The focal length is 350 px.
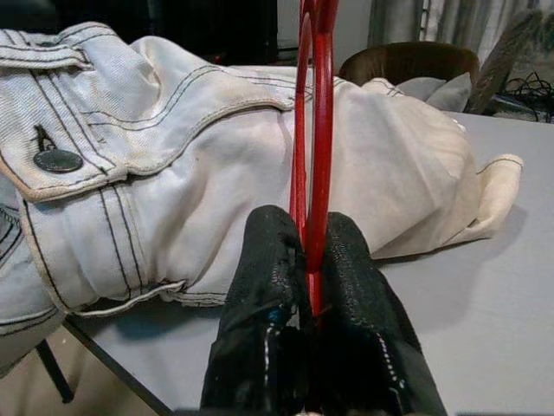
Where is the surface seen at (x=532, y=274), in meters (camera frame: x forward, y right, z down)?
(0.250, 0.186, 0.051)

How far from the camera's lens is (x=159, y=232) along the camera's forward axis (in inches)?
6.23

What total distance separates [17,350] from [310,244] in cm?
18.3

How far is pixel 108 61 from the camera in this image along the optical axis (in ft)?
0.605

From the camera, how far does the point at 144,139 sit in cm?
17.5

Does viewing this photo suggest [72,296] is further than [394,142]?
No

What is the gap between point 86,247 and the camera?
0.478 feet

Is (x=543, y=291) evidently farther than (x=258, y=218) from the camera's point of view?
Yes

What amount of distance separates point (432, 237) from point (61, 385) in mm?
1083

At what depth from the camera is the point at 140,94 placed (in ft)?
0.615

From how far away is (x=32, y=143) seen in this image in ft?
0.482

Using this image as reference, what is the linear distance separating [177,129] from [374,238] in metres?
0.130

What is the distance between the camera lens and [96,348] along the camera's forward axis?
0.204m

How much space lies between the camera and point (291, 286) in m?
0.063

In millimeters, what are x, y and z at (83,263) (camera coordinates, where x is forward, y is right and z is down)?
(148, -81, 26)

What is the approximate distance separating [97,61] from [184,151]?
0.073 m
